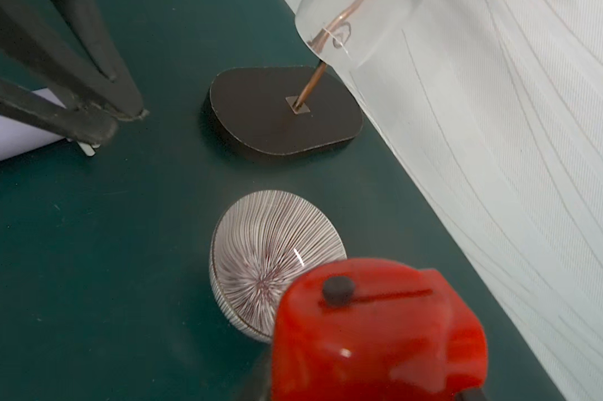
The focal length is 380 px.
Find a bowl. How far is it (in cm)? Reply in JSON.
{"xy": [264, 243], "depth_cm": 32.1}
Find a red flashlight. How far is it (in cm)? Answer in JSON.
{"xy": [357, 329], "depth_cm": 7.0}
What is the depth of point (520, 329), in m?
0.513
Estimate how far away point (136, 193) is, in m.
0.313
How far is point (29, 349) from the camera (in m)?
0.222
